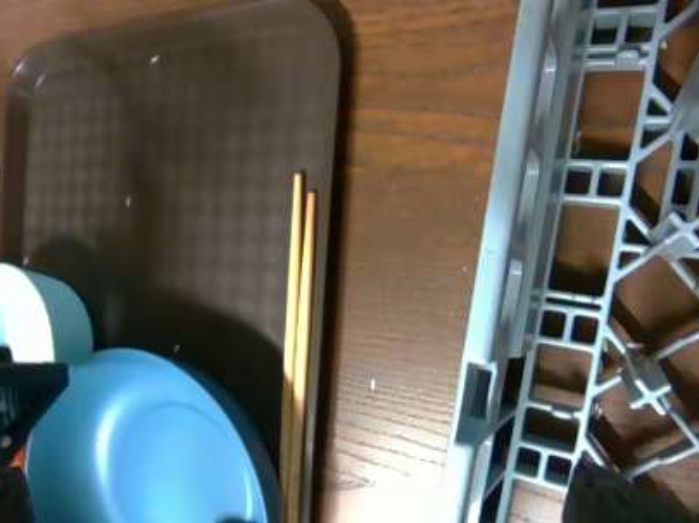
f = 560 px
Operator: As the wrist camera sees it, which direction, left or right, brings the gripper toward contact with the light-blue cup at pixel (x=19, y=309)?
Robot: Left
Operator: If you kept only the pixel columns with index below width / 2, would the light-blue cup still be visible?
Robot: Yes
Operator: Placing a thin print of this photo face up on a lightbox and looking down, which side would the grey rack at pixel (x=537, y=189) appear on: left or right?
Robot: Right
